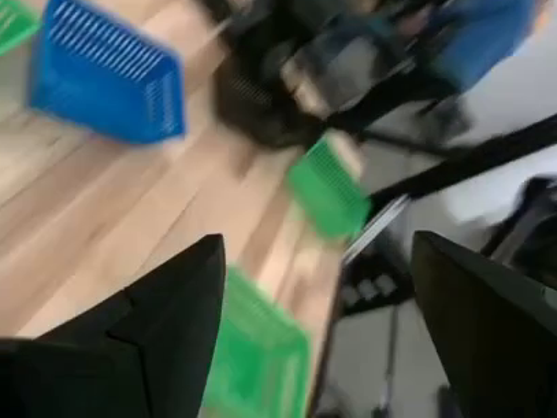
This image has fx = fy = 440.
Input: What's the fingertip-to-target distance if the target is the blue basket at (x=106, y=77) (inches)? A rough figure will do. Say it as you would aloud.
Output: Seventeen inches
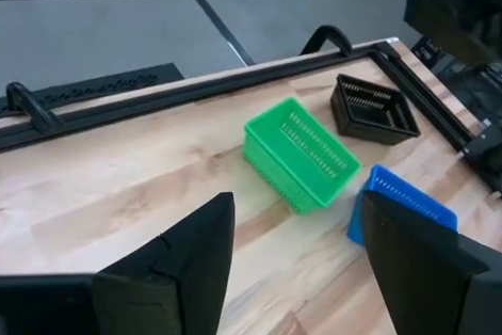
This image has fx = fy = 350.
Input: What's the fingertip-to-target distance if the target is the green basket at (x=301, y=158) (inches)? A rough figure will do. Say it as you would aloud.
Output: Eighteen inches
